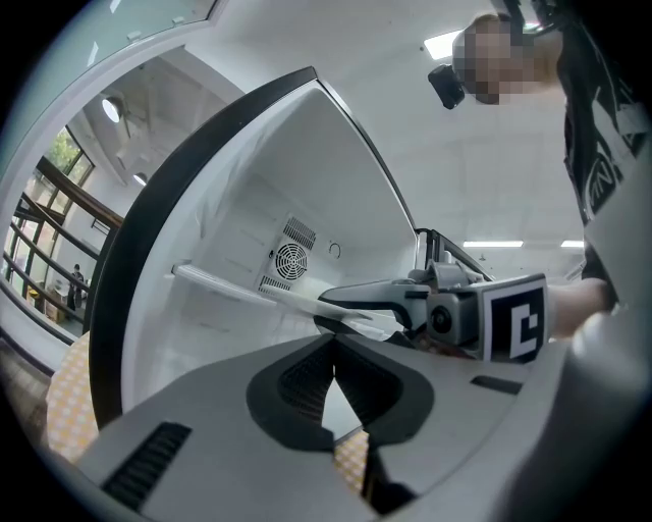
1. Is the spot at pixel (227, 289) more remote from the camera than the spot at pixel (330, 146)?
No
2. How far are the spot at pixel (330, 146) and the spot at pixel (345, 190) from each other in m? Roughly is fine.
~0.09 meters
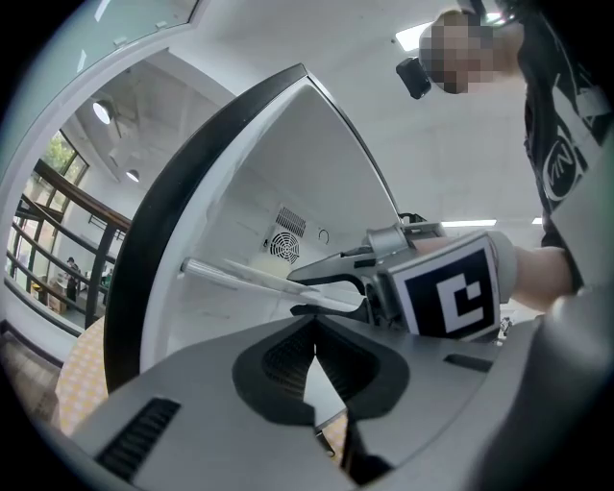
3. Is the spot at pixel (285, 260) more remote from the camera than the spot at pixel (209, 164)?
Yes
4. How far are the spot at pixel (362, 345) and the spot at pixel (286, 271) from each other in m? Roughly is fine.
~0.29 meters
